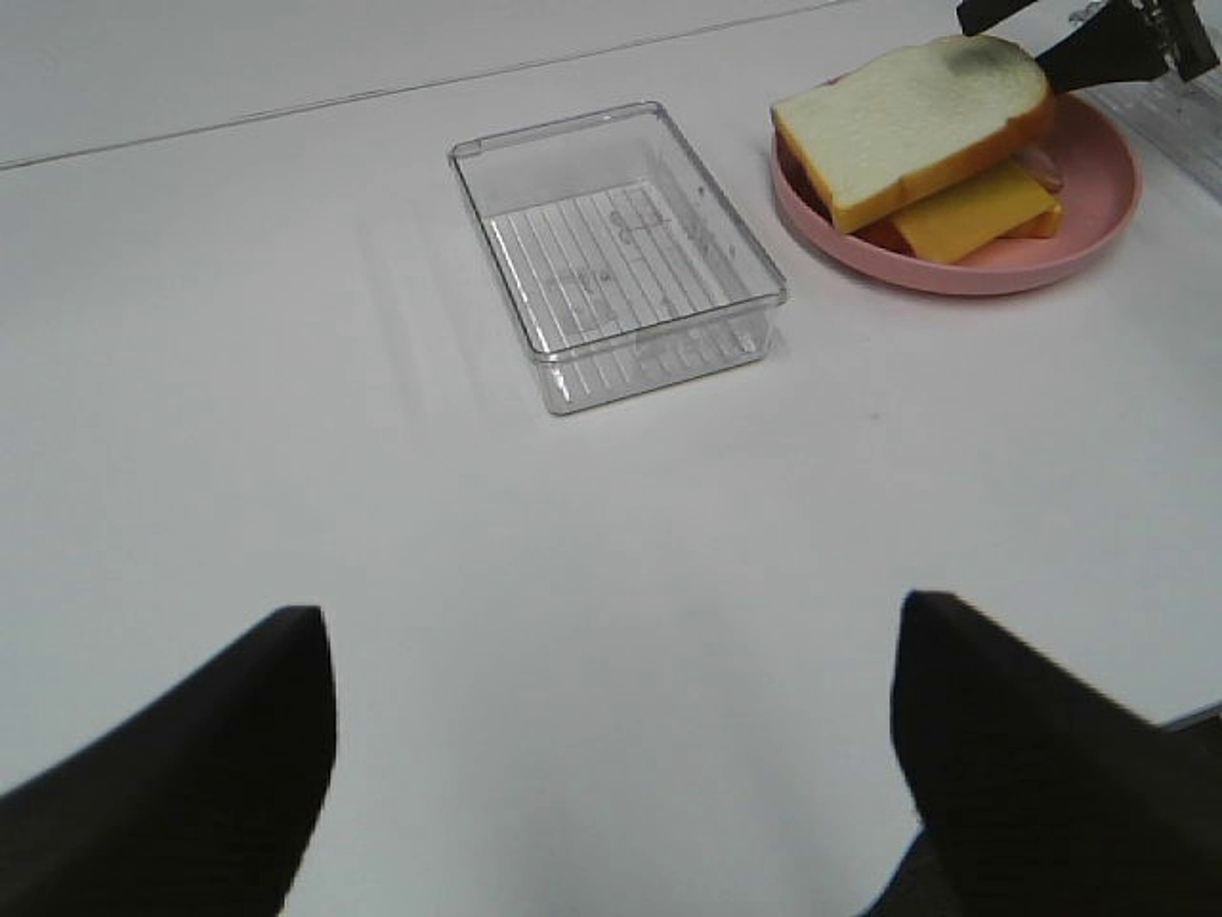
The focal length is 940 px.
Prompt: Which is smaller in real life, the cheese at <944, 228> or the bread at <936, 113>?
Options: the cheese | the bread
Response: the cheese

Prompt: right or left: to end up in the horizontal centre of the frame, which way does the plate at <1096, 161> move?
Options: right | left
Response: left

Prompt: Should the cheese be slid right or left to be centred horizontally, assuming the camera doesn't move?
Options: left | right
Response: left

